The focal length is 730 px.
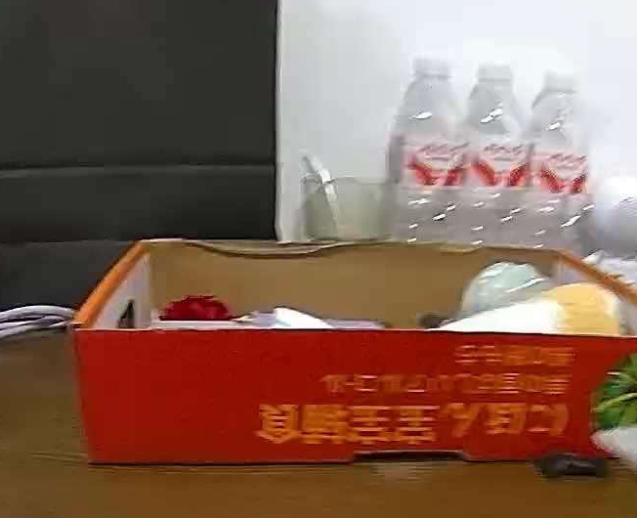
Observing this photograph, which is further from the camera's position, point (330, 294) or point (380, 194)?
point (380, 194)

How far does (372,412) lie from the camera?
0.34 metres

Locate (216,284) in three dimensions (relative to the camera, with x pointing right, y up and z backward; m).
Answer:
(-0.077, -0.019, -0.550)

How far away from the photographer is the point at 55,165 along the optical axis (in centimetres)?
57.6

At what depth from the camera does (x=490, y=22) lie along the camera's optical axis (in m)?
0.69

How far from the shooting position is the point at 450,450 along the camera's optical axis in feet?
1.15

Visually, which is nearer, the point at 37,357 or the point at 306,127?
the point at 37,357

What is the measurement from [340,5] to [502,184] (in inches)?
9.04

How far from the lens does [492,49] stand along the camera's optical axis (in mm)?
695

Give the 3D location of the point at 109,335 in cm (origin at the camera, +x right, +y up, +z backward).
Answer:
(-9.5, -3.3, -32.3)

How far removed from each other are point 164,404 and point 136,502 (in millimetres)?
49

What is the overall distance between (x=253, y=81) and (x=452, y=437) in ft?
1.14

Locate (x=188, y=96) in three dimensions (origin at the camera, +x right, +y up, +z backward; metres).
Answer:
(-0.104, 0.135, -0.580)

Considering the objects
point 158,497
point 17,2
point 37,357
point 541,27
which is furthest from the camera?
point 541,27

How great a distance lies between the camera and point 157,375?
0.33m

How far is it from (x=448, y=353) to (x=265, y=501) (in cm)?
10.9

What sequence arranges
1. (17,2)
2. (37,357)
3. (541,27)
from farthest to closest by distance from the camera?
(541,27) → (17,2) → (37,357)

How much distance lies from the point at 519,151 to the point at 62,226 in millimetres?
414

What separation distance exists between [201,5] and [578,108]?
387 millimetres

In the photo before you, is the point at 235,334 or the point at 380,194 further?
the point at 380,194

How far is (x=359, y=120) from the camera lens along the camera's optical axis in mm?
703

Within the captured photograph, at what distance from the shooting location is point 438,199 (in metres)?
0.67

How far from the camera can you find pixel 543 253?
1.856 ft
